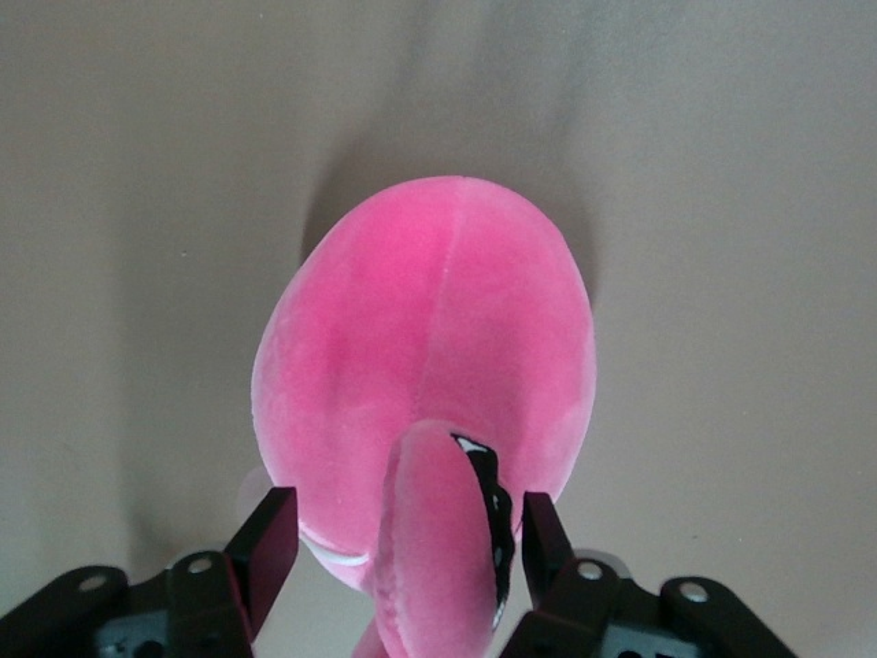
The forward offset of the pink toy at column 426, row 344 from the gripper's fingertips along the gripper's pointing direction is 1 centimetre.
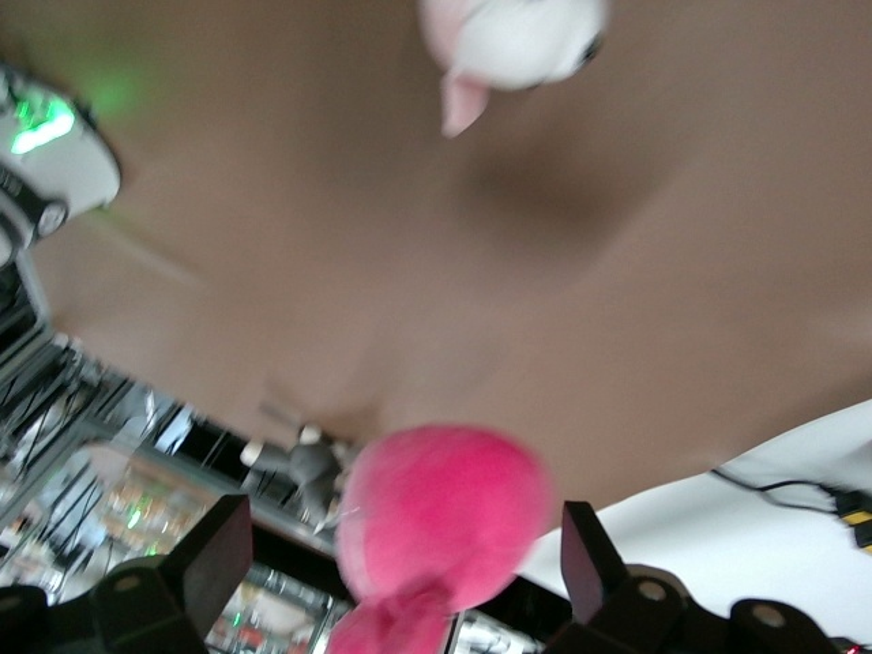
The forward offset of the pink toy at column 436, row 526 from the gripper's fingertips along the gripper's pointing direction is 11 centimetres.
